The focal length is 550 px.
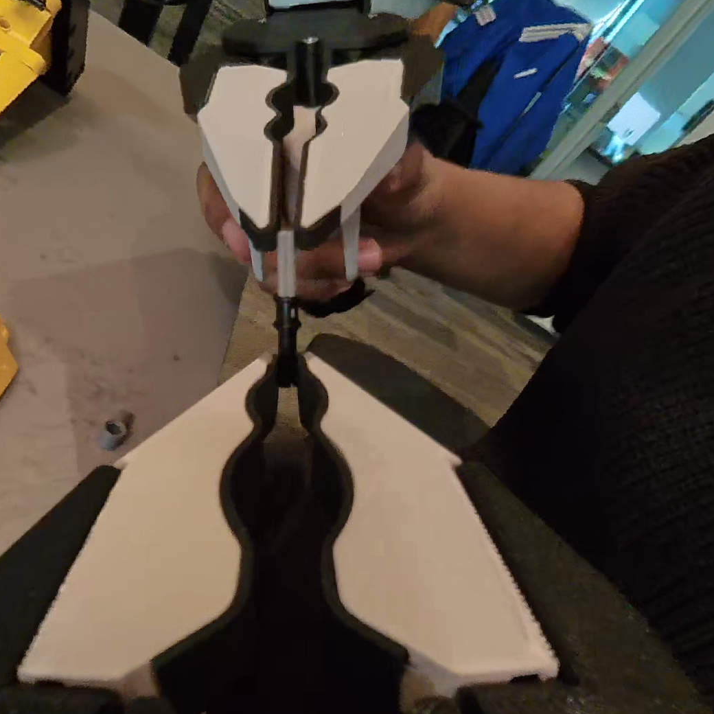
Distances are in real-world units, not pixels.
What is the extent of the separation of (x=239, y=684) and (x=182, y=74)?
20.5 centimetres

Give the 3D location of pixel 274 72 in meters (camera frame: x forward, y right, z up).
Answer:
(0.201, -0.030, 0.097)

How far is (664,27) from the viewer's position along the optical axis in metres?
3.445

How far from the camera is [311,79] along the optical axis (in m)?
0.217

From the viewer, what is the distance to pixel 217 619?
6.5cm

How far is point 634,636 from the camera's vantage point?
2.73 inches

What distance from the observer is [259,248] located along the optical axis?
0.139 metres

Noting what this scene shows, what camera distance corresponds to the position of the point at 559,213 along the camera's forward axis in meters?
0.362

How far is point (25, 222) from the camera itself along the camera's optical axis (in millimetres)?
226

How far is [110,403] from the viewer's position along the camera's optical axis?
0.186 meters

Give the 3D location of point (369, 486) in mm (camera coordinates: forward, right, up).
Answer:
(90, 2, -22)

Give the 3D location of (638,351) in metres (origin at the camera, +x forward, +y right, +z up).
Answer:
(0.223, 0.103, 0.000)

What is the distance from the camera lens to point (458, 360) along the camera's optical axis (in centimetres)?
229.5
